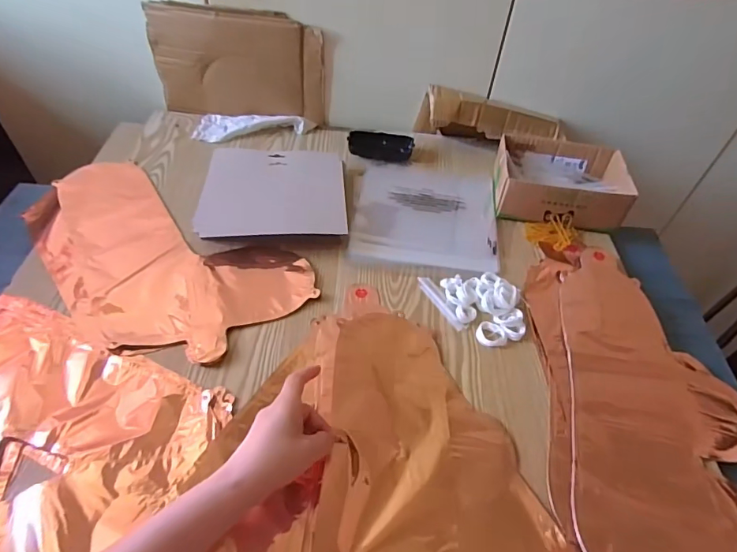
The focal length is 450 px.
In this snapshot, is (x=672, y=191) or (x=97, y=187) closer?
(x=97, y=187)

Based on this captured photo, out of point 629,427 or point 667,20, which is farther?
point 667,20

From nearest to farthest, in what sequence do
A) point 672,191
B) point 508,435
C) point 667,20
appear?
point 508,435 < point 667,20 < point 672,191

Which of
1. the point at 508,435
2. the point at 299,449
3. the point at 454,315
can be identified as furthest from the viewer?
the point at 454,315

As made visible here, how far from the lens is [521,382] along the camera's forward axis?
20.24 inches

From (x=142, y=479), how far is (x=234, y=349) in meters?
0.154

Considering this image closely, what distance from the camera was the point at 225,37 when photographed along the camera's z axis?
2.376ft

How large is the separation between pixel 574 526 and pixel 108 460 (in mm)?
436

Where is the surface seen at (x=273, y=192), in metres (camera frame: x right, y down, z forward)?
(-0.139, -0.123, 0.667)

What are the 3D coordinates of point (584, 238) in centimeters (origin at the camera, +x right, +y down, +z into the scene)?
(31.8, -5.5, 67.0)

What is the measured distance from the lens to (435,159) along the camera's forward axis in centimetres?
80.3

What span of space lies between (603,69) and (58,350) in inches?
35.42

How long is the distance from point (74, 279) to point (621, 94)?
913 millimetres

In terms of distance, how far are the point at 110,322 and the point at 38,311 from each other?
8.8cm

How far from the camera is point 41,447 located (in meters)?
0.436

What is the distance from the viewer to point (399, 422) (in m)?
0.465

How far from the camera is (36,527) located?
389 millimetres

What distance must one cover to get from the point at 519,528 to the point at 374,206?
0.463 metres

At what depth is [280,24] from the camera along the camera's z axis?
70.9 centimetres

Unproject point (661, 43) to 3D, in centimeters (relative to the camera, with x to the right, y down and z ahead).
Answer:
(47.8, -37.9, 74.1)

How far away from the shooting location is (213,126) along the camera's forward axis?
801mm

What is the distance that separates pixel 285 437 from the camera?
0.383 m

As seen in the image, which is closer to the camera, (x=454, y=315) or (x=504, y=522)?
(x=504, y=522)
